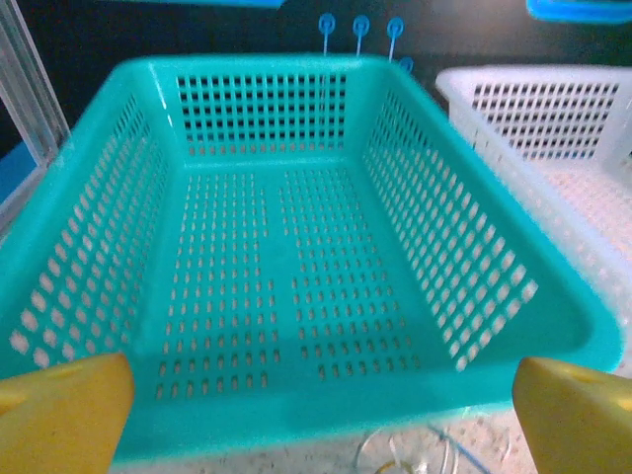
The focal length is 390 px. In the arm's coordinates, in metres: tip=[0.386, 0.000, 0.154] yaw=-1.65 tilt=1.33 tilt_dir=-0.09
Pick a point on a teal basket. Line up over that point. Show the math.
Teal basket: pixel (306, 266)
Spot straight below the gripper: (312, 444)
Error right in the picture ≈ -0.004 m
Error up in the picture ≈ 0.169 m
Picture right, in the arm's axes = (cos(yaw), sin(yaw)) = (cos(-1.65), sin(-1.65)) = (-0.079, -0.997)
Picture up, in the arm's axes = (-sin(yaw), cos(yaw)) = (0.997, -0.079)
Move = error right × picture right + error up × picture up = -0.004 × (-0.079, -0.997) + 0.169 × (0.997, -0.079) = (0.169, -0.009) m
New position = tip + move = (0.386, 0.000) + (0.169, -0.009) = (0.555, -0.009) m
Length of the move = √(0.169² + (-0.009)²) = 0.169 m
Already lined up (within 0.02 m)? 0.169 ≥ 0.02, so no
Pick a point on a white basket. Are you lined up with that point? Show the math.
White basket: pixel (549, 127)
Spot straight below the gripper: (312, 444)
Error right in the picture ≈ 0.254 m
Error up in the picture ≈ 0.350 m
Picture right, in the arm's axes = (cos(yaw), sin(yaw)) = (cos(-1.65), sin(-1.65)) = (-0.079, -0.997)
Picture up, in the arm's axes = (-sin(yaw), cos(yaw)) = (0.997, -0.079)
Move = error right × picture right + error up × picture up = 0.254 × (-0.079, -0.997) + 0.350 × (0.997, -0.079) = (0.329, -0.281) m
New position = tip + move = (0.386, 0.000) + (0.329, -0.281) = (0.715, -0.281) m
Length of the move = √(0.329² + (-0.281)²) = 0.433 m
Lined up (within 0.02 m)? 0.433 ≥ 0.02, so no
